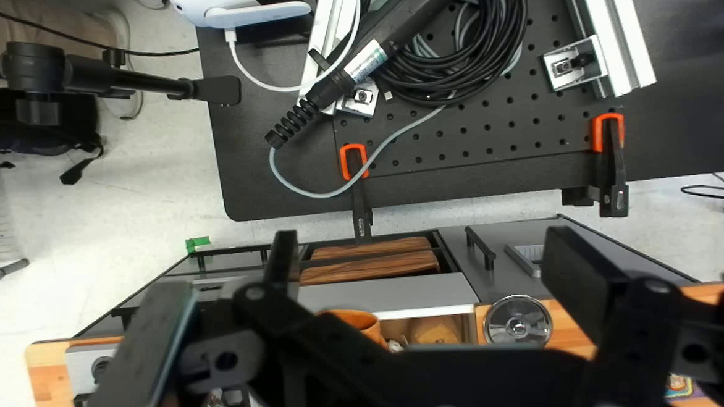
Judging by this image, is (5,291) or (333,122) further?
(5,291)

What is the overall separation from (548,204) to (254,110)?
0.93 meters

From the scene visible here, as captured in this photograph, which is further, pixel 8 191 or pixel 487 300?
pixel 8 191

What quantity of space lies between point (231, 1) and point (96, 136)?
3.465 feet

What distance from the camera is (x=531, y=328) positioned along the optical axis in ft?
2.10

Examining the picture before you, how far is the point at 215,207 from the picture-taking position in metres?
1.32

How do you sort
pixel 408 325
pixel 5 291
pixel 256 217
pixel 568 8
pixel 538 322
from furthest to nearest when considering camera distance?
pixel 5 291 → pixel 408 325 → pixel 538 322 → pixel 256 217 → pixel 568 8

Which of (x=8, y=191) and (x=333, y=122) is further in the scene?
(x=8, y=191)

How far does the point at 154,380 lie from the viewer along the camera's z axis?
7.9cm

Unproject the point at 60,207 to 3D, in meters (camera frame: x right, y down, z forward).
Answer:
(-0.914, 0.013, 1.354)

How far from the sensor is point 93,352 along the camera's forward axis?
0.72 metres

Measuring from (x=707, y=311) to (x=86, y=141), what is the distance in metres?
1.44

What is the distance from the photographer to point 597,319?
121mm

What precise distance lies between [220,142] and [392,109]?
20.3 centimetres

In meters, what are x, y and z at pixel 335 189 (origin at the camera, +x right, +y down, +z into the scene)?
(-0.030, -0.016, 0.515)

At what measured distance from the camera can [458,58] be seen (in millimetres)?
457

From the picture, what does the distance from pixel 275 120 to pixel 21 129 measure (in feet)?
3.14

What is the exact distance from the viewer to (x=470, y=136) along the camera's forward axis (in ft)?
1.63

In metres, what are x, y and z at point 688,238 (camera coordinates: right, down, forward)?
(0.842, 0.091, 1.190)

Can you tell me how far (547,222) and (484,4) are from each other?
0.79 meters

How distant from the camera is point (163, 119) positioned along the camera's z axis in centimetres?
129.1

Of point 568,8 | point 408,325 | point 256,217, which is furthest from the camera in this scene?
point 408,325

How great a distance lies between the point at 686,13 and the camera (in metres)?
0.46
